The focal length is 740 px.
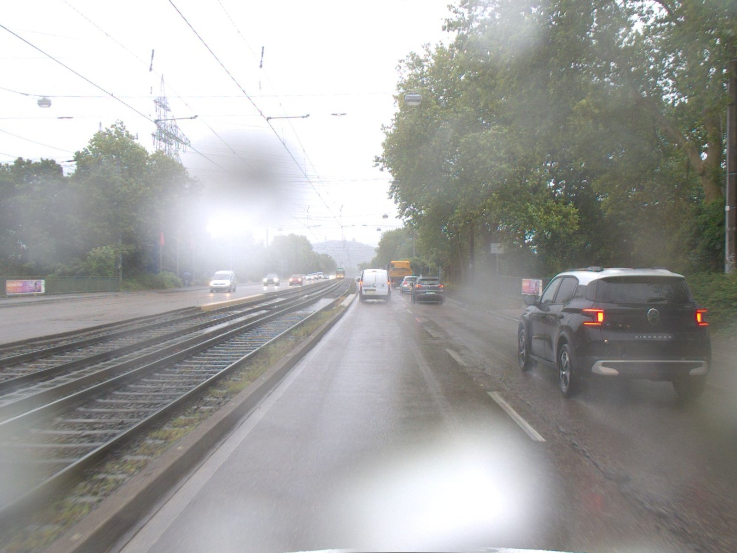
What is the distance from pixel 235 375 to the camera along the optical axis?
12.7m

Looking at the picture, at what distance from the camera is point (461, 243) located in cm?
7293

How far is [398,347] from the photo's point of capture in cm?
1560

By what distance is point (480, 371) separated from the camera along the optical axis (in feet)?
38.9

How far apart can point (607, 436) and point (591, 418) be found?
0.42 m

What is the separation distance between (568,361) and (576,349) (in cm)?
40

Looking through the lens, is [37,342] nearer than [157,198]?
Yes

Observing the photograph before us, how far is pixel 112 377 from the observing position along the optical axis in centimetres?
1281

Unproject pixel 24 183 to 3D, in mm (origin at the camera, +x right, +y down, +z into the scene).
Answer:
(-29226, -7564, 64525)

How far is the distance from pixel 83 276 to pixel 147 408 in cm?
5609

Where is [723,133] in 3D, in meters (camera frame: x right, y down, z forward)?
(10.58, -4.06, 21.73)

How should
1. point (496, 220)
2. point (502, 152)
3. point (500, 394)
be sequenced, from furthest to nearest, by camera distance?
point (496, 220)
point (502, 152)
point (500, 394)

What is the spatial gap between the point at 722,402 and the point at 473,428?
8.48 feet

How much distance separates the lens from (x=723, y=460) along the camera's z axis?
289 inches

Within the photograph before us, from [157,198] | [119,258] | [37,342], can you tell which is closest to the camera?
[37,342]

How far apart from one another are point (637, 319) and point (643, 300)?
22cm

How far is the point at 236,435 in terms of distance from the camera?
7.10 meters

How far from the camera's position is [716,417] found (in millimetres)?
8015

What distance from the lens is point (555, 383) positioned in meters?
10.5

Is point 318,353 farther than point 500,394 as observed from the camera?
Yes

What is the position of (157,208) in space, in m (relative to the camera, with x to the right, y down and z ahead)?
(-19.64, -6.01, 70.11)

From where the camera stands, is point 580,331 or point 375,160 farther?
point 375,160

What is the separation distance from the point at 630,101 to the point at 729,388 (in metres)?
20.0
